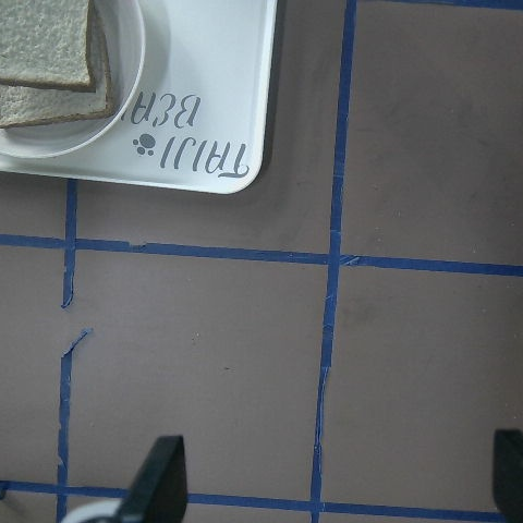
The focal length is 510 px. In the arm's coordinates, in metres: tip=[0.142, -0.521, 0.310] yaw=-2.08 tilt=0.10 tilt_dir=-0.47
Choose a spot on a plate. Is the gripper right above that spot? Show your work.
Plate: pixel (123, 19)
Going straight down, the gripper lands at: (314, 320)
Gap right in the picture ~ -0.165 m
Gap up in the picture ~ 0.275 m
Picture right, in the arm's axes = (cos(yaw), sin(yaw)) = (cos(-2.08), sin(-2.08)) = (-0.487, -0.873)
Picture up, in the arm's axes = (-sin(yaw), cos(yaw)) = (0.873, -0.487)
Move = gap right * picture right + gap up * picture up = -0.165 * (-0.487, -0.873) + 0.275 * (0.873, -0.487) = (0.320, 0.010) m
New position = tip + move = (0.142, -0.521) + (0.320, 0.010) = (0.462, -0.511) m
Length of the move = sqrt(0.320**2 + 0.010**2) = 0.320 m
Lined up (within 0.02 m)? 0.320 >= 0.02, so no
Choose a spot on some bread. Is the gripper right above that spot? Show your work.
Bread: pixel (11, 43)
Going straight down, the gripper lands at: (314, 320)
Gap right in the picture ~ -0.242 m
Gap up in the picture ~ 0.238 m
Picture right, in the arm's axes = (cos(yaw), sin(yaw)) = (cos(-2.08), sin(-2.08)) = (-0.487, -0.873)
Picture up, in the arm's axes = (-sin(yaw), cos(yaw)) = (0.873, -0.487)
Move = gap right * picture right + gap up * picture up = -0.242 * (-0.487, -0.873) + 0.238 * (0.873, -0.487) = (0.326, 0.095) m
New position = tip + move = (0.142, -0.521) + (0.326, 0.095) = (0.468, -0.426) m
Length of the move = sqrt(0.326**2 + 0.095**2) = 0.340 m
Lined up (within 0.02 m)? 0.340 >= 0.02, so no
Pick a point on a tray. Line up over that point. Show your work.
Tray: pixel (191, 131)
Going straight down, the gripper lands at: (314, 320)
Gap right in the picture ~ -0.108 m
Gap up in the picture ~ 0.175 m
Picture right, in the arm's axes = (cos(yaw), sin(yaw)) = (cos(-2.08), sin(-2.08)) = (-0.487, -0.873)
Picture up, in the arm's axes = (-sin(yaw), cos(yaw)) = (0.873, -0.487)
Move = gap right * picture right + gap up * picture up = -0.108 * (-0.487, -0.873) + 0.175 * (0.873, -0.487) = (0.205, 0.009) m
New position = tip + move = (0.142, -0.521) + (0.205, 0.009) = (0.347, -0.512) m
Length of the move = sqrt(0.205**2 + 0.009**2) = 0.205 m
Lined up to begin with (within 0.02 m)? 0.205 >= 0.02, so no
